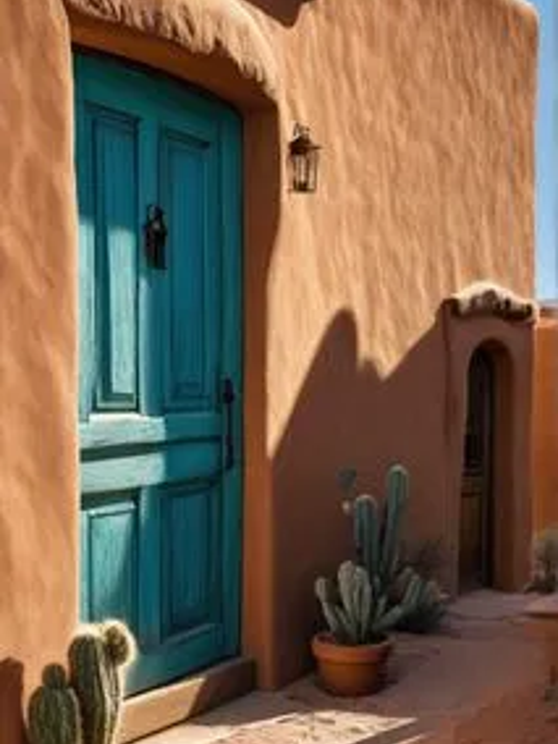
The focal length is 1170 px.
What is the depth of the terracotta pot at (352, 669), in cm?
546.5
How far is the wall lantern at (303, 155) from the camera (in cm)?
556.2
